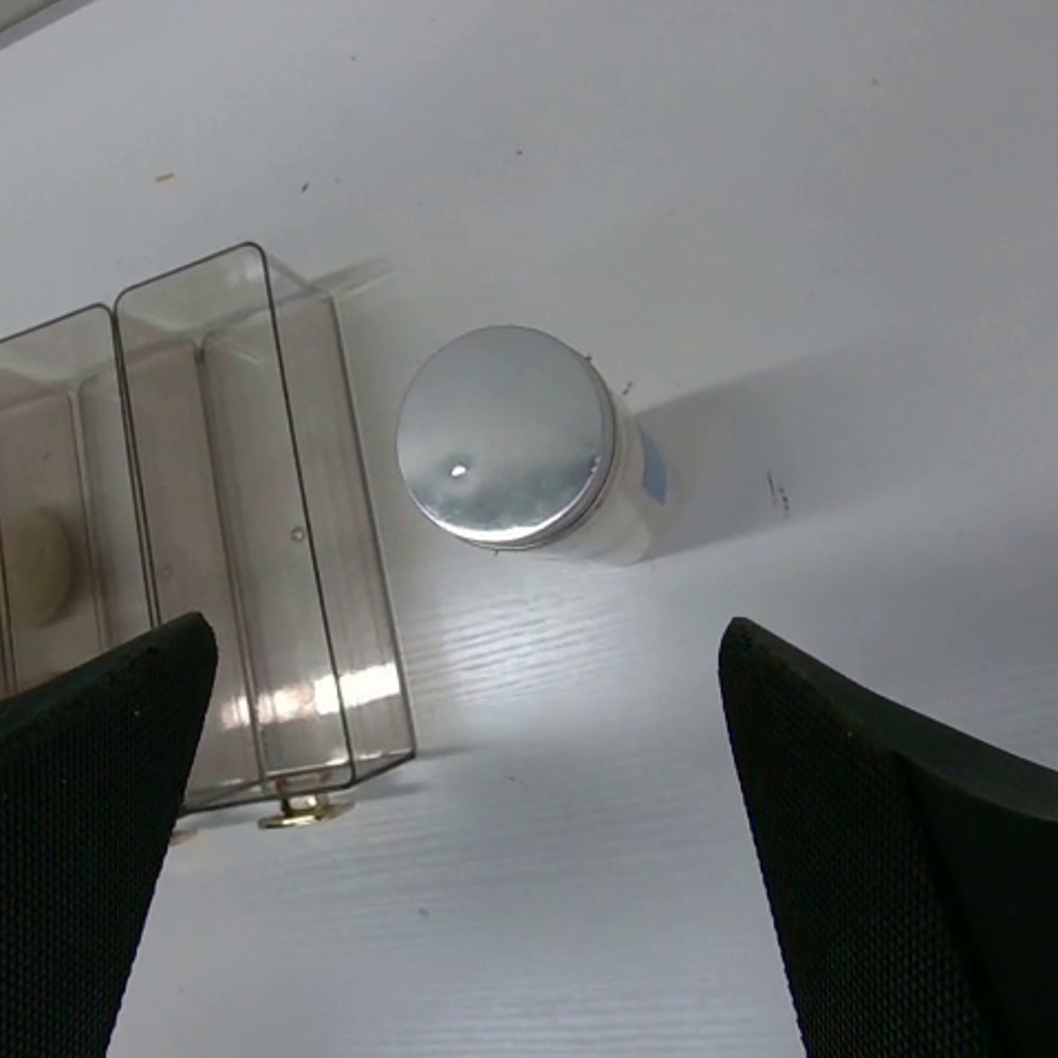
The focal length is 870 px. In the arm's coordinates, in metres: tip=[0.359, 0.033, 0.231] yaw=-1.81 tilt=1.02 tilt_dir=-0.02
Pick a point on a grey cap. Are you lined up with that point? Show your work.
Grey cap: at (505, 441)
Where the gripper would land, going straight down: (660, 628)
Gap right in the picture: about -0.016 m
Gap up in the picture: about 0.048 m
Picture right, in the arm's axes = (cos(yaw), sin(yaw)) = (cos(-1.81), sin(-1.81)) = (-0.237, -0.972)
Picture up, in the arm's axes = (-sin(yaw), cos(yaw)) = (0.972, -0.237)
Move = gap right * picture right + gap up * picture up = -0.016 * (-0.237, -0.972) + 0.048 * (0.972, -0.237) = (0.050, 0.004) m
Goal = tip + move = (0.359, 0.033) + (0.050, 0.004) = (0.409, 0.037) m
Distance to move = sqrt(0.050^2 + 0.004^2) = 0.050 m
Lined up (within 0.02 m)? 0.050 >= 0.02, so no
